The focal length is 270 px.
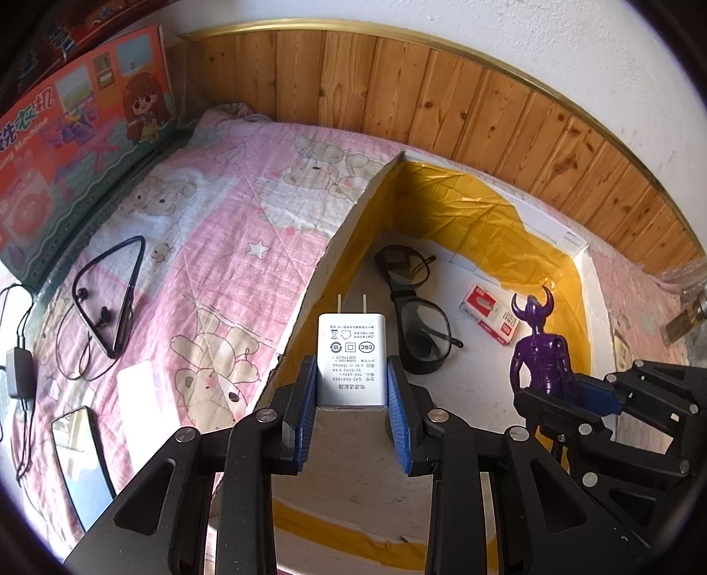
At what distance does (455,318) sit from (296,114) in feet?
1.566

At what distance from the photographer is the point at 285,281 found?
278mm

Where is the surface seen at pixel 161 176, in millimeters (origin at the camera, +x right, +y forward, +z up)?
(-318, 351, 198)

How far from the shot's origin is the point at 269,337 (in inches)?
9.59

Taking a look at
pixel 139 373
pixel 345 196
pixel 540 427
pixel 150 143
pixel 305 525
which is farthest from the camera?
pixel 150 143

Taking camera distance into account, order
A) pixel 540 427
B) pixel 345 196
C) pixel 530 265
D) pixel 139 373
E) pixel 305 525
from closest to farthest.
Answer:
1. pixel 540 427
2. pixel 305 525
3. pixel 139 373
4. pixel 530 265
5. pixel 345 196

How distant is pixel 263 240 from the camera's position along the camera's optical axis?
11.93 inches

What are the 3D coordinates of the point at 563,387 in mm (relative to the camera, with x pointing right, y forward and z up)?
(108, 100, -47)

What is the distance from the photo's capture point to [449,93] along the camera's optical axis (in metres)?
0.353

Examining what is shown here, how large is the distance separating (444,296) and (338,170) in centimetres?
24.8

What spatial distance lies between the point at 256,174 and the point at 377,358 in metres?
0.360

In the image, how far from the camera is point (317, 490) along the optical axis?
0.578 ft

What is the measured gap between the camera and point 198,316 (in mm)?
243

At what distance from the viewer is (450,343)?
0.242 m

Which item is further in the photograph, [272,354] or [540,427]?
[272,354]

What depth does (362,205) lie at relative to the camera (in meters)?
0.194

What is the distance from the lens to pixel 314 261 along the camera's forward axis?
0.970 ft

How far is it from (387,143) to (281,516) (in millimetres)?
522

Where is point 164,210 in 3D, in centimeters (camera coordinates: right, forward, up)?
(-26.7, 31.4, 11.9)

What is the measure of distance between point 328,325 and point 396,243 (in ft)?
0.689

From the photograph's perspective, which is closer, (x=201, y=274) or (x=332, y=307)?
(x=332, y=307)

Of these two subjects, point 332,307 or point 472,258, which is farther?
point 472,258

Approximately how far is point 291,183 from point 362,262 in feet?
0.571
